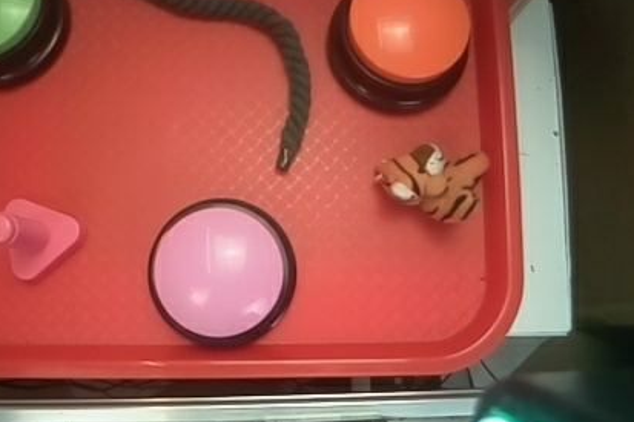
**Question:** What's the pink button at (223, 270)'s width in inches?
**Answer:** 3.1 in or so.

